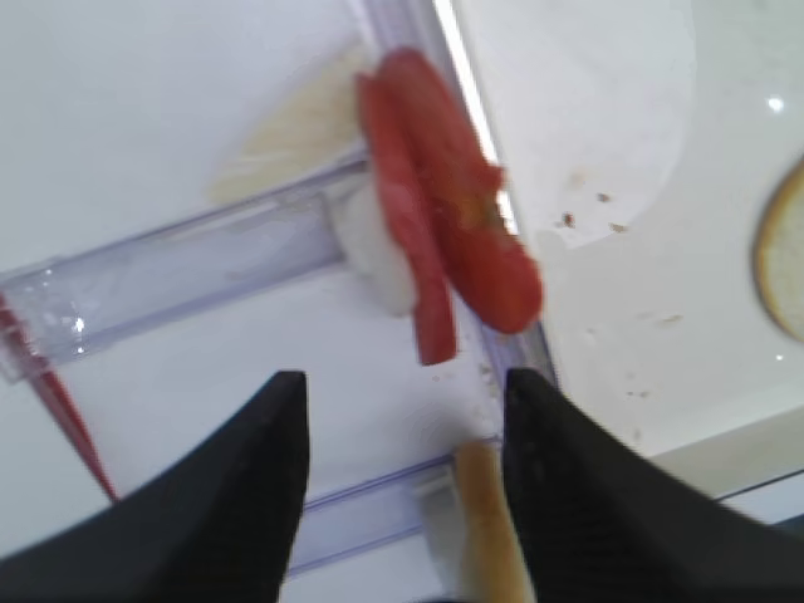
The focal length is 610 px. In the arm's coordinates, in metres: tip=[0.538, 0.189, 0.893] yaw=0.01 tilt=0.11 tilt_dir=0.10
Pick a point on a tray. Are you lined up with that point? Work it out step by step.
Tray: pixel (591, 163)
Where the gripper would land: (379, 285)
Offset right in the image ≈ 0.082 m
Offset up in the image ≈ 0.026 m
Image right, in the arm's axes = (cos(yaw), sin(yaw)) = (cos(0.01), sin(0.01)) = (1.000, 0.010)
Image up, in the arm's axes = (-sin(yaw), cos(yaw)) = (-0.010, 1.000)
Move = offset right * image right + offset up * image up = 0.082 * (1.000, 0.010) + 0.026 * (-0.010, 1.000) = (0.082, 0.027) m
Goal = tip + move = (0.538, 0.189) + (0.082, 0.027) = (0.620, 0.216) m
Distance to move = sqrt(0.082^2 + 0.027^2) = 0.086 m
Lined up (within 0.02 m)? 0.086 >= 0.02, so no
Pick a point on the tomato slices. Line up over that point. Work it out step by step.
Tomato slices: pixel (446, 258)
Where the gripper would land: (379, 285)
Offset right in the image ≈ 0.021 m
Offset up in the image ≈ 0.008 m
Image right, in the arm's axes = (cos(yaw), sin(yaw)) = (cos(0.01), sin(0.01)) = (1.000, 0.010)
Image up, in the arm's axes = (-sin(yaw), cos(yaw)) = (-0.010, 1.000)
Move = offset right * image right + offset up * image up = 0.021 * (1.000, 0.010) + 0.008 * (-0.010, 1.000) = (0.021, 0.008) m
Goal = tip + move = (0.538, 0.189) + (0.021, 0.008) = (0.559, 0.197) m
Distance to move = sqrt(0.021^2 + 0.008^2) = 0.022 m
Lined up before moving (within 0.02 m)? 0.022 >= 0.02, so no
